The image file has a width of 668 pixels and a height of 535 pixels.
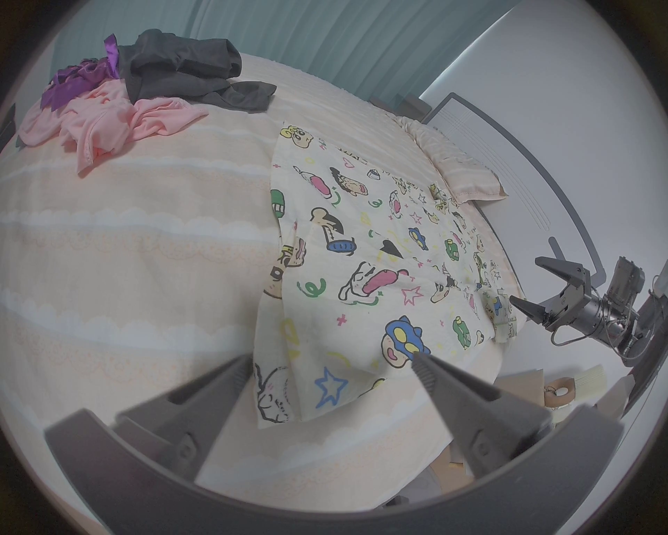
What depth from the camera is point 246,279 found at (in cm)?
11.4

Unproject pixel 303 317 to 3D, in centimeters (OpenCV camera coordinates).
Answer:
(-1.8, 3.0, 10.3)

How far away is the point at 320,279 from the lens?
0.123 m

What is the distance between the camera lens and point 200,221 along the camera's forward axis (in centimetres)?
11.3

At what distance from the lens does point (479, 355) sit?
0.215 m

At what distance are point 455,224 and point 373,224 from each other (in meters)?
0.318

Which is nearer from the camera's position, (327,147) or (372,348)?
(372,348)

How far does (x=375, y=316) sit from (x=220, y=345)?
10.7 centimetres

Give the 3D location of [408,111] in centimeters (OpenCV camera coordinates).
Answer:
(62.4, -129.2, 113.5)

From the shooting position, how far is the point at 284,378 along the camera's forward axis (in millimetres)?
83

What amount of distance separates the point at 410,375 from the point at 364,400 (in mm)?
55

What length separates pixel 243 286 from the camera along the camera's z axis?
4.39 inches

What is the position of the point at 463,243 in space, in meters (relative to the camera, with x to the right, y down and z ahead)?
(0.303, -0.055, 0.364)

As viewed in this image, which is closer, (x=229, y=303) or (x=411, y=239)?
(x=229, y=303)

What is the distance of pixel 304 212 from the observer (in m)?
0.157

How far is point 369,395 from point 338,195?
0.644 feet

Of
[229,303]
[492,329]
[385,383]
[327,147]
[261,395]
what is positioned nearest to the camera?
[261,395]

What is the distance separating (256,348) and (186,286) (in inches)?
2.34

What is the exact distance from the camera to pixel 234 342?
93 mm

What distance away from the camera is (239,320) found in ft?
0.329

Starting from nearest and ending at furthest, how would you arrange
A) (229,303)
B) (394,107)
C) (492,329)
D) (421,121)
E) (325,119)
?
1. (229,303)
2. (492,329)
3. (325,119)
4. (421,121)
5. (394,107)

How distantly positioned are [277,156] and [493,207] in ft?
3.639

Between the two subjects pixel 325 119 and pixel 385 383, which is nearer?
pixel 385 383
